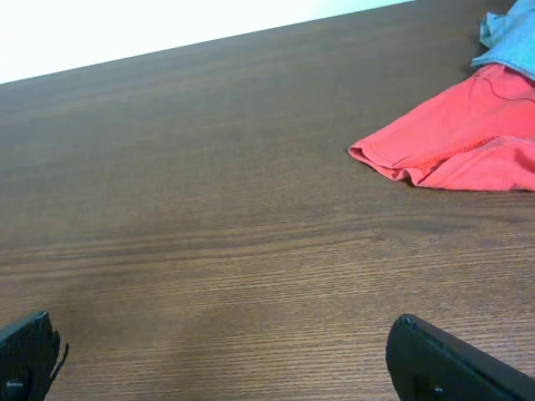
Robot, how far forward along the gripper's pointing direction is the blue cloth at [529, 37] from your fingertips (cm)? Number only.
31.2
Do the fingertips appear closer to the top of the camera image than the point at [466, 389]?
yes
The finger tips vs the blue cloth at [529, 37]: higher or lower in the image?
lower
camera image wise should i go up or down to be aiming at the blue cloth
up
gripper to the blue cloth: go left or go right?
right
